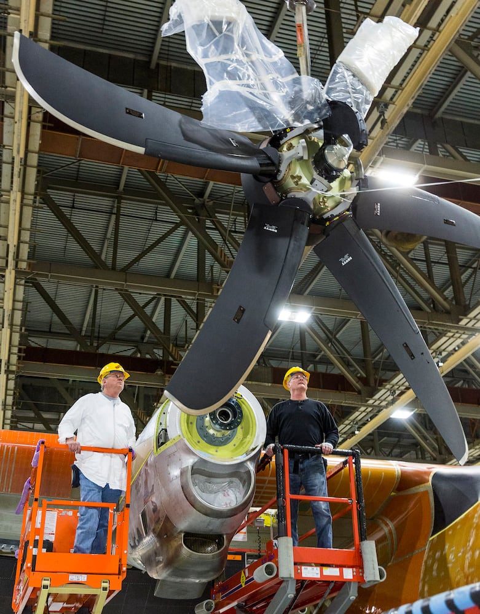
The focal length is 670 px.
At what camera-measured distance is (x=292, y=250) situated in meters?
5.80

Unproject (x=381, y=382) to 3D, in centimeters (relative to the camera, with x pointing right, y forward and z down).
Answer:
(527, 2503, 281)

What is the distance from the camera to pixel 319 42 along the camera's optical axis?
12914 mm

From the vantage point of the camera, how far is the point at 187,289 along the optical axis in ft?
51.8

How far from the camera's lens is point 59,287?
20531 millimetres

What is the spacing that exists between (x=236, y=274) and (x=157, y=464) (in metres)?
2.14

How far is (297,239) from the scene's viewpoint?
585 cm

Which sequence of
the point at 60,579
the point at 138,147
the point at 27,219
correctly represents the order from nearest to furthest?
the point at 138,147
the point at 60,579
the point at 27,219

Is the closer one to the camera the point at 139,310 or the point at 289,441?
the point at 289,441

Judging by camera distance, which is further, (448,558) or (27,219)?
(27,219)

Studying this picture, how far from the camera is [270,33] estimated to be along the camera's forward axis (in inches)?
497

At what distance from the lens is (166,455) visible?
20.8ft

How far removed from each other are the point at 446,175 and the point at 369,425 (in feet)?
37.2

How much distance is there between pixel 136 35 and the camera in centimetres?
1277

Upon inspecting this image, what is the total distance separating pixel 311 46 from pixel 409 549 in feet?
31.0

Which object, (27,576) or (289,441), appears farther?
(289,441)

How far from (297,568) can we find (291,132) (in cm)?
382

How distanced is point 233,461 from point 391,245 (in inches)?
171

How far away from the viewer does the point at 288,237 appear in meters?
5.84

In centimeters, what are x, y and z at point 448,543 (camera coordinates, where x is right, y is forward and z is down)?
(215, 692, 244)

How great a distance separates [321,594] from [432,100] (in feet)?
37.1

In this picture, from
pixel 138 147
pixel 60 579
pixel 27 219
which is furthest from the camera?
pixel 27 219

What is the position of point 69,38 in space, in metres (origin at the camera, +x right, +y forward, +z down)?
(-3.22, 12.69, -5.08)
